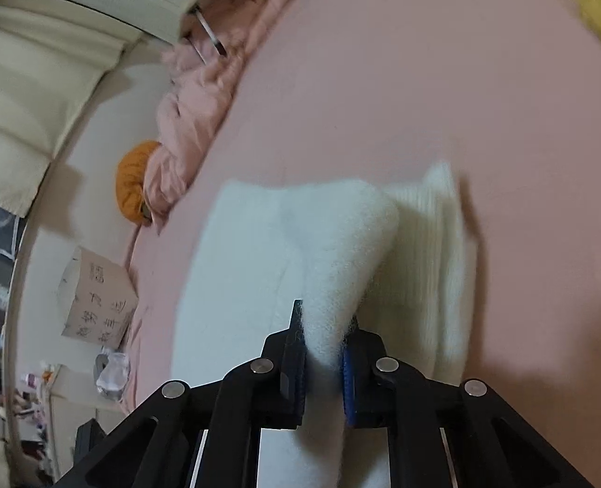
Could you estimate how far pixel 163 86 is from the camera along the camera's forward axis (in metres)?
1.411

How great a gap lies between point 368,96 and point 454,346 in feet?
0.825

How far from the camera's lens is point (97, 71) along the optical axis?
106.3cm

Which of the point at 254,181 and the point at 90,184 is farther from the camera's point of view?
the point at 90,184

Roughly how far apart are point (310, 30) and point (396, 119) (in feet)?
1.495

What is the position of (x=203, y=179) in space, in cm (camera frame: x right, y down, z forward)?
(-23.8, -15.6, 66.3)

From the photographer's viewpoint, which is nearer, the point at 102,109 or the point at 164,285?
the point at 164,285

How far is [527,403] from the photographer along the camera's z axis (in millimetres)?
89

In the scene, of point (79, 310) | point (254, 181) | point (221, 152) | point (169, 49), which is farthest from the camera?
point (169, 49)

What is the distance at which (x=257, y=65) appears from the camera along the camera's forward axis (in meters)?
0.715

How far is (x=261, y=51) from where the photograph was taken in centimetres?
77.8

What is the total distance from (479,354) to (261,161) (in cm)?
37.7

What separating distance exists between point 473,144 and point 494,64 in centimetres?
8.2

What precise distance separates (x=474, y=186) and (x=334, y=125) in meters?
0.188

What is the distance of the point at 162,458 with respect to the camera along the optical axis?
0.045 meters

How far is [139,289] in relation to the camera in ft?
3.152

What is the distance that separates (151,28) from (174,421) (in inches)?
80.48

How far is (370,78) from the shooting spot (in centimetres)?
27.4

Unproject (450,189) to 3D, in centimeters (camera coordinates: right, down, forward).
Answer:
(8.3, -3.0, 14.3)

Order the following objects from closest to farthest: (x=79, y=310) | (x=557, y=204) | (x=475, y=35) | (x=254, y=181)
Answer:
(x=557, y=204)
(x=475, y=35)
(x=254, y=181)
(x=79, y=310)

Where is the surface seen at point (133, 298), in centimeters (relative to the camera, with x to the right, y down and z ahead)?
(-62.7, 20.6, 93.4)

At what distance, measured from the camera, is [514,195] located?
0.129 m

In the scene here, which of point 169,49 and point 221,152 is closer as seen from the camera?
point 221,152
